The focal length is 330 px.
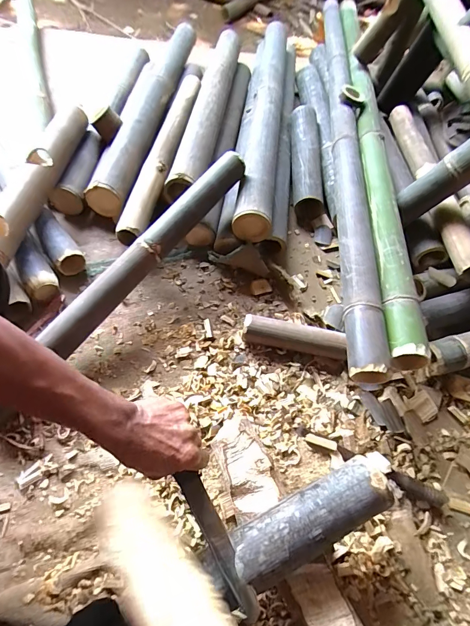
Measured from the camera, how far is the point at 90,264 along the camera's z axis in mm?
733

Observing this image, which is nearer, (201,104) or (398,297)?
(398,297)

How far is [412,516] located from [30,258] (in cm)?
81.1

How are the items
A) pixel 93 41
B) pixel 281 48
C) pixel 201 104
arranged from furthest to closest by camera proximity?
pixel 93 41
pixel 281 48
pixel 201 104

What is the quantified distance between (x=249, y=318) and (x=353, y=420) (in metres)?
0.26

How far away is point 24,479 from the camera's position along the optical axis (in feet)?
1.69

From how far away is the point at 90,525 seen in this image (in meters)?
0.50

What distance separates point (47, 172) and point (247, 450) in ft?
2.33

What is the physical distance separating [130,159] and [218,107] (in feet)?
0.99

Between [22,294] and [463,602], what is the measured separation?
0.87 metres

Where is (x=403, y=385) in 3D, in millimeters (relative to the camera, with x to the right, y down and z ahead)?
(319, 137, 634)

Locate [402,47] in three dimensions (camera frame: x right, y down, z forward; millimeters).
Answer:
(536, -850, 1072)

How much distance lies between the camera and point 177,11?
1771mm

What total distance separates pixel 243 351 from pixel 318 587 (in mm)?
366

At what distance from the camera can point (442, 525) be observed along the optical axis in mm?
524

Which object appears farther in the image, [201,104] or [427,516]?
[201,104]

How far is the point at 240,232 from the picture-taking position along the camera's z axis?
69.3 cm

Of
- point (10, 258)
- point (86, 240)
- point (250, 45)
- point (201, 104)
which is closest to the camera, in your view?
point (10, 258)

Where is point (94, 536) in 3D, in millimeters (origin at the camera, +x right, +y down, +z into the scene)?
(-206, 327, 489)

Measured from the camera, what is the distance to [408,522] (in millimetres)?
506

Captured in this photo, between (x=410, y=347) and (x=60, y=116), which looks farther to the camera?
(x=60, y=116)

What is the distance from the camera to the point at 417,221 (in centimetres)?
78.6

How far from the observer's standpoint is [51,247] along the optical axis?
67.1 cm
